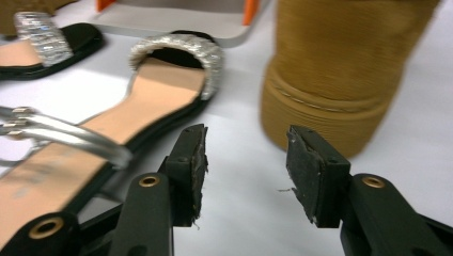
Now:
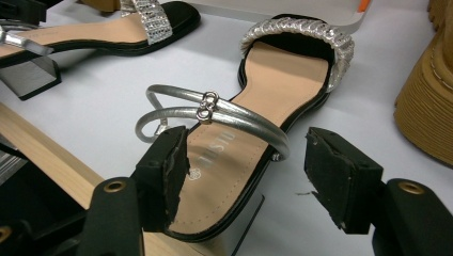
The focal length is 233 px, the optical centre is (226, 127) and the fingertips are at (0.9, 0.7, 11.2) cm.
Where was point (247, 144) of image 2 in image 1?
[87, 156]
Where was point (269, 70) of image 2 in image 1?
[154, 84]
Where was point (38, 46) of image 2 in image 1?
out of view
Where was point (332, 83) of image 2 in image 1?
[206, 91]
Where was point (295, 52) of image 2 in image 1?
[182, 65]
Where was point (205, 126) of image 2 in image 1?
[53, 143]
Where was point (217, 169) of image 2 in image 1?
[48, 183]
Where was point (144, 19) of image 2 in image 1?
[36, 42]
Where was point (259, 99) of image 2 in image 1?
[129, 111]
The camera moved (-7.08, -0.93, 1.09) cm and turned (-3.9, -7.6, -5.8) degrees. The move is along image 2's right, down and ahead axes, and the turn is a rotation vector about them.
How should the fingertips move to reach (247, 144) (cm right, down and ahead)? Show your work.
In image 1: (87, 156)
Lens distortion: small
Without the rotation = (87, 156) rotated by (3.9, 7.6, 5.8) degrees = (125, 127)
Disparity in x = 125 - 247 = -122 px
Pixels from centre = 125 - 226 = -101 px
Depth = (focal length * move right - pixels from centre * move ahead) / disparity = (233 * (-7.08) - (-101) * 1.09) / (-122) = (-1649.64 - (-110.09)) / (-122) = -1539.55 / (-122) = 12.6 cm
Right of the camera = (x - centre x) * depth / focal length = (247 - 226) * 12.6 / 233 = 1.1 cm
Down from the camera = (y - centre y) * depth / focal length = (144 - 127) * 12.6 / 233 = 0.9 cm
From the fingertips = (right, down, depth) - fingertips = (1.1, 0.9, 12.6) - (0.9, 0.7, 11.2) = (0.2, 0.2, 1.4) cm
Would the fingertips close on that exact spot? maybe
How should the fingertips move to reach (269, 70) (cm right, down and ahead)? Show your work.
In image 1: (154, 84)
Lens distortion: small
Without the rotation = (154, 84) rotated by (3.9, 7.6, 5.8) degrees = (191, 63)
Disparity in x = 191 - 269 = -78 px
Pixels from centre = 191 - 226 = -35 px
Depth = (focal length * move right - pixels from centre * move ahead) / disparity = (233 * (-7.08) - (-35) * 1.09) / (-78) = (-1649.64 - (-38.15)) / (-78) = -1611.49 / (-78) = 20.7 cm
Right of the camera = (x - centre x) * depth / focal length = (269 - 226) * 20.7 / 233 = 3.8 cm
Down from the camera = (y - centre y) * depth / focal length = (70 - 127) * 20.7 / 233 = -5.1 cm
From the fingertips = (right, down, depth) - fingertips = (3.8, -5.1, 20.7) - (0.9, 0.7, 11.2) = (2.9, -5.8, 9.5) cm
Would the fingertips close on that exact spot? no
